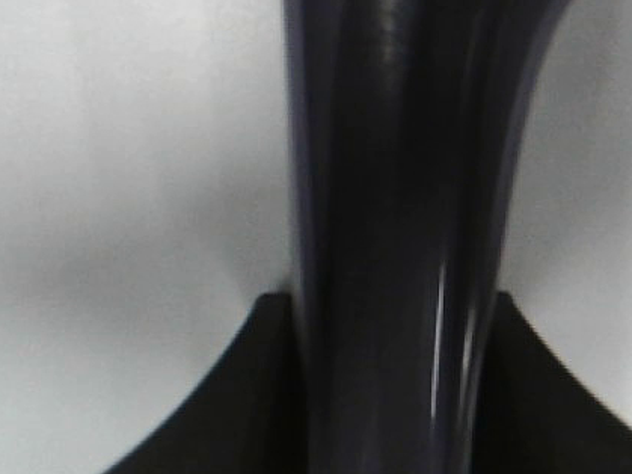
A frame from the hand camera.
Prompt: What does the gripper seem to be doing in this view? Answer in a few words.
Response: Holding or reaching for a dark object

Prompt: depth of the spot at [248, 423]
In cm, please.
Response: 8.5 cm

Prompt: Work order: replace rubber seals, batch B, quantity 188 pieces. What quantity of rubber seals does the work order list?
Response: The work order lists 188 pieces.

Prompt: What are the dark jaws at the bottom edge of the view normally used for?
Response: They are normally used for gripping and holding objects.

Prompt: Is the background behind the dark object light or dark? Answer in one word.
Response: Light

